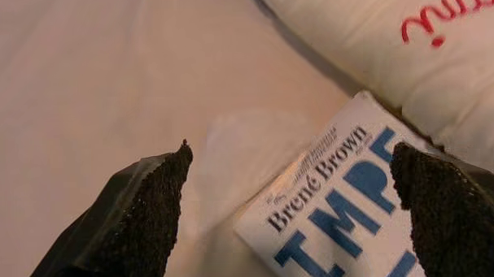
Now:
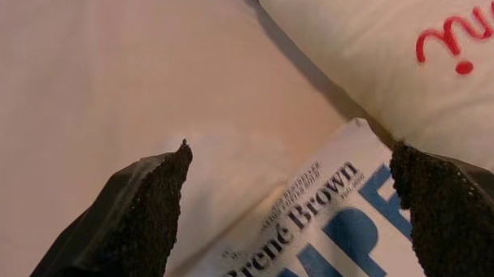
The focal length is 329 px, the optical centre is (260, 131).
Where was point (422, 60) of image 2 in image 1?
[407, 40]
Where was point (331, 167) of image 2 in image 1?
[345, 131]
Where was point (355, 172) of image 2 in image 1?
[365, 134]
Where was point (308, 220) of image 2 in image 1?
[331, 171]
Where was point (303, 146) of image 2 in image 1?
[322, 121]
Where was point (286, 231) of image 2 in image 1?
[314, 180]
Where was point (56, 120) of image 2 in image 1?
[122, 119]
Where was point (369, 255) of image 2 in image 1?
[382, 194]
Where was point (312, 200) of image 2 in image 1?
[332, 156]
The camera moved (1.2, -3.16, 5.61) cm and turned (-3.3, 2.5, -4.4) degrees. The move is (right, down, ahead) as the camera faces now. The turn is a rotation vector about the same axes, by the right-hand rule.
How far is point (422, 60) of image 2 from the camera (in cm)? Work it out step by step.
Same point in image 1: (407, 40)
Lens distortion: small
Without the rotation = (407, 40) rotated by (3.3, -2.5, 4.4) degrees = (400, 32)
Disparity in y = 32 - 60 = -28 px
Pixels from centre = 32 - 131 = -99 px
Depth = (focal length * move down - pixels from centre * move ahead) / disparity = (329 * (-3.16) - (-99) * 5.61) / (-28) = (-1039.64 - (-555.39)) / (-28) = -484.25 / (-28) = 17.3 cm
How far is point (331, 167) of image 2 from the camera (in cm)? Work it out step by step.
Same point in image 1: (345, 131)
Lens distortion: small
Without the rotation = (345, 131) rotated by (3.3, -2.5, 4.4) degrees = (330, 118)
Disparity in y = 118 - 167 = -49 px
Pixels from centre = 118 - 131 = -13 px
Depth = (focal length * move down - pixels from centre * move ahead) / disparity = (329 * (-3.16) - (-13) * 5.61) / (-49) = (-1039.64 - (-72.93)) / (-49) = -966.71 / (-49) = 19.7 cm
